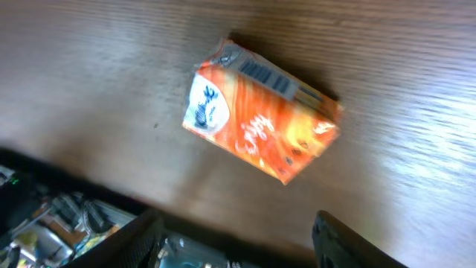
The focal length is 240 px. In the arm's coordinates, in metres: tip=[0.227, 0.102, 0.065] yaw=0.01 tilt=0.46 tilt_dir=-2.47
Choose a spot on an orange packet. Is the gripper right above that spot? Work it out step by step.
Orange packet: pixel (256, 112)
Going straight down, the gripper lands at: (270, 141)
Offset right in the picture ≈ -0.009 m
Offset up in the picture ≈ 0.017 m
Picture right, in the arm's axes = (cos(yaw), sin(yaw)) = (cos(0.01), sin(0.01)) = (1.000, 0.010)
Picture up, in the arm's axes = (-sin(yaw), cos(yaw)) = (-0.010, 1.000)
Move = offset right × picture right + offset up × picture up = -0.009 × (1.000, 0.010) + 0.017 × (-0.010, 1.000) = (-0.009, 0.017) m
Target = tip + move = (0.227, 0.102) + (-0.009, 0.017) = (0.218, 0.119) m
Length of the move = √((-0.009)² + 0.017²) = 0.019 m
Lined up (within 0.02 m)? 0.019 < 0.02, so yes
